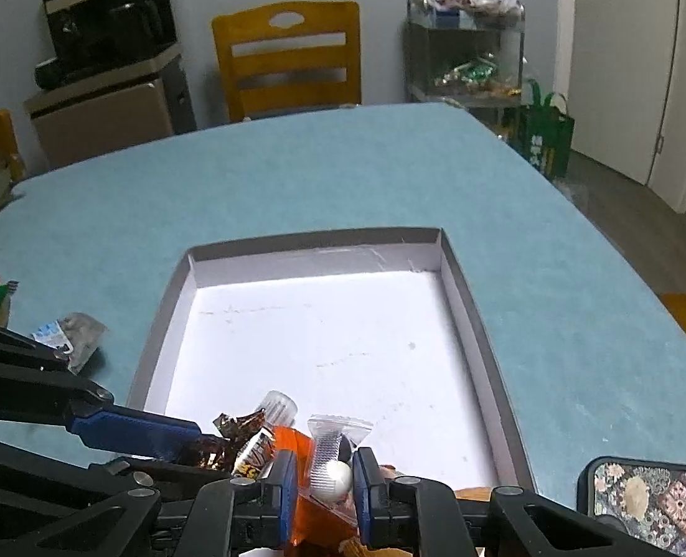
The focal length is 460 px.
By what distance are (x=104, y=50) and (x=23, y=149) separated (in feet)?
1.78

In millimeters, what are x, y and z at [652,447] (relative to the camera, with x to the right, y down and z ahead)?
(180, 90, 205)

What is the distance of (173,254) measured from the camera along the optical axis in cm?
39.7

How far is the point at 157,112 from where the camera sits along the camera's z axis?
1.09m

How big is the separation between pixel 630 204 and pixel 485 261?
2287 millimetres

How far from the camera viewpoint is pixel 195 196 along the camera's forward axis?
488mm

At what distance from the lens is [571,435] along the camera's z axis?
0.724ft

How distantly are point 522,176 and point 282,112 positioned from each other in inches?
42.38

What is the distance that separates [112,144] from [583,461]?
1277 mm

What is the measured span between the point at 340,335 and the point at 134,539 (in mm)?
235

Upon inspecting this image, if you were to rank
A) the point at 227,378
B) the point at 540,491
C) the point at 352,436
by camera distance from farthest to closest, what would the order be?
the point at 227,378 > the point at 540,491 > the point at 352,436

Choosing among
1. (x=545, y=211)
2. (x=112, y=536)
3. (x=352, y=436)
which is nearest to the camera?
(x=112, y=536)

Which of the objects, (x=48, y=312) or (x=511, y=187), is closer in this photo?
(x=48, y=312)

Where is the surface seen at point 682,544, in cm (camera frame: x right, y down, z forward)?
(17.0, 12.2, 14.9)

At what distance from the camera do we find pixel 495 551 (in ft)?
0.24

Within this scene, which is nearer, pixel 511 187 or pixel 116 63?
pixel 511 187

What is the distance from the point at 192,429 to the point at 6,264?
0.43 meters

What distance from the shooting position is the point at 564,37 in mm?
1435

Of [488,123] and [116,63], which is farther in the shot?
[488,123]

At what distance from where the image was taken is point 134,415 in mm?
155

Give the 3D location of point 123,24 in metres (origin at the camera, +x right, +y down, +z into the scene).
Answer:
(-0.625, -0.772, 1.080)

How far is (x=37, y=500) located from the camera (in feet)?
0.28

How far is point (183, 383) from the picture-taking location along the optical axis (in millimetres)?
272
